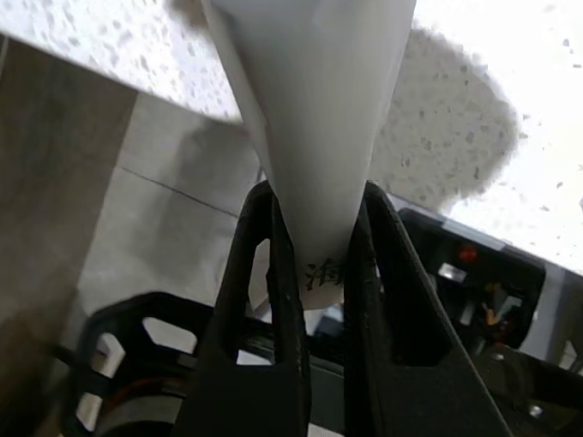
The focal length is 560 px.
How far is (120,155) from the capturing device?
113.3 cm

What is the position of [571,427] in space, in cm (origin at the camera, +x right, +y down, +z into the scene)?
(19.1, 14.3, 38.9)

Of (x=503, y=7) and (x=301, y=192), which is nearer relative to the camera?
(x=301, y=192)

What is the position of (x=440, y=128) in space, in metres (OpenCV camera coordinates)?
(0.056, -0.035, 0.217)

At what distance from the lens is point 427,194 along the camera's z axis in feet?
0.746

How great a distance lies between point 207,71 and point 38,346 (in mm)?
1046

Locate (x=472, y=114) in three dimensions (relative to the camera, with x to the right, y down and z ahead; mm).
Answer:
(68, -39, 215)

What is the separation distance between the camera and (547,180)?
222mm

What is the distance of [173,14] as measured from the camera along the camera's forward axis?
0.683 feet

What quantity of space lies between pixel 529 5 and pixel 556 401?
1.141 feet

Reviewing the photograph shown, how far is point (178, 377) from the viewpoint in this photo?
1.117 ft

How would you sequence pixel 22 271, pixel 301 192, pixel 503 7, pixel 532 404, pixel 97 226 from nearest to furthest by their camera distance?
pixel 301 192 → pixel 503 7 → pixel 532 404 → pixel 22 271 → pixel 97 226

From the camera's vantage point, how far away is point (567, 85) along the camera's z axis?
209mm

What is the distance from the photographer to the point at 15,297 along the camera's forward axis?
0.860m

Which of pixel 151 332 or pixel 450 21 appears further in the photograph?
pixel 151 332

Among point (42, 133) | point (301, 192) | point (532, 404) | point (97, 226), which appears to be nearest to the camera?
point (301, 192)

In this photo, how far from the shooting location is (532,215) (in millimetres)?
227

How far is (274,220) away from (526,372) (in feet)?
1.385

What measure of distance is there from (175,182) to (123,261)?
0.225m

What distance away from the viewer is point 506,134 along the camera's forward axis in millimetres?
216

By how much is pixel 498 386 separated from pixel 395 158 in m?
0.318

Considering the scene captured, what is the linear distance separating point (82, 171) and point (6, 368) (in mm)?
368

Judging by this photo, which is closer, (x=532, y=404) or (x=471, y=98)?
(x=471, y=98)
